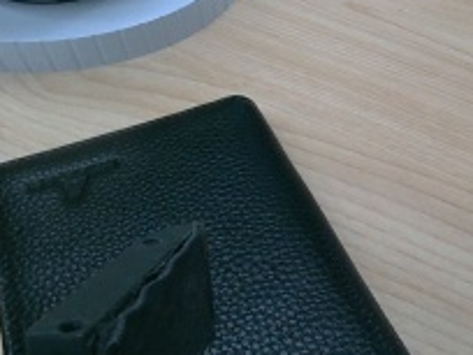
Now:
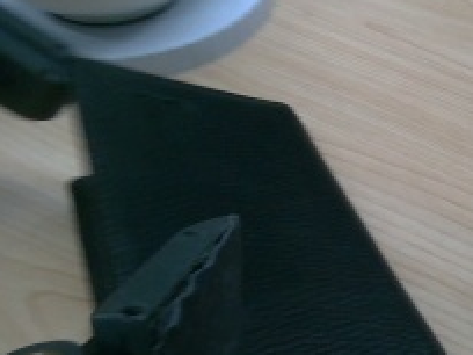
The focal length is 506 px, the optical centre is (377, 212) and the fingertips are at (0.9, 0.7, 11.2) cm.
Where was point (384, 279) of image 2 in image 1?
[359, 293]
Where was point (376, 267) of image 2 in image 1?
[349, 280]
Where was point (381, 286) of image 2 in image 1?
[355, 301]
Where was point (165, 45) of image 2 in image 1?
[116, 25]
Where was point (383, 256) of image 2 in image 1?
[358, 266]
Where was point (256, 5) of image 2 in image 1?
out of view
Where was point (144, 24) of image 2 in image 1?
[93, 2]
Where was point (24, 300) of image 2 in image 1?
out of view
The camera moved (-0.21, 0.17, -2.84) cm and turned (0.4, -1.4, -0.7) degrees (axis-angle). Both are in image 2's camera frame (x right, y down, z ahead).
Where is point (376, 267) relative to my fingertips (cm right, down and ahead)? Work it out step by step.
Same point in image 1: (349, 280)
Lens distortion: small
With the camera's turn undone = (349, 280) rotated by (-0.4, 1.4, 0.7) degrees = (361, 283)
Shift in y = 283 - 267 = 16 px
Pixels from centre = 283 - 212 = 71 px
Depth = (focal length * move down - pixels from centre * move ahead) / shift = (506 * 0.17 - 71 * (-2.84)) / 16 = (86.02 - (-201.64)) / 16 = 287.66 / 16 = 18.0 cm
Right of the camera = (x - centre x) * depth / focal length = (376 - 377) * 18.0 / 506 = 0.0 cm
Down from the camera = (y - centre y) * depth / focal length = (267 - 212) * 18.0 / 506 = 2.0 cm
From the fingertips = (right, down, depth) - fingertips = (0.0, 2.0, 18.0) - (0.9, 0.7, 11.2) = (-0.9, 1.3, 6.8) cm
Is that point where the fingertips would close? no
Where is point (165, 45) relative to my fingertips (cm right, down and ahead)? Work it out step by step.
Same point in image 1: (116, 25)
Lens distortion: small
With the camera's turn undone = (116, 25) rotated by (-0.4, 1.4, 0.7) degrees = (134, 28)
Shift in x = 134 - 165 = -31 px
Pixels from centre = 134 - 377 = -243 px
Depth = (focal length * move right - pixels from centre * move ahead) / shift = (506 * (-0.21) - (-243) * (-2.84)) / (-31) = (-106.26 - 690.12) / (-31) = -796.38 / (-31) = 25.7 cm
Right of the camera = (x - centre x) * depth / focal length = (165 - 377) * 25.7 / 506 = -10.8 cm
Down from the camera = (y - centre y) * depth / focal length = (45 - 212) * 25.7 / 506 = -8.5 cm
From the fingertips = (right, down, depth) - fingertips = (-10.8, -8.5, 25.7) - (0.9, 0.7, 11.2) = (-11.7, -9.2, 14.5) cm
Is that point where the fingertips would close? no
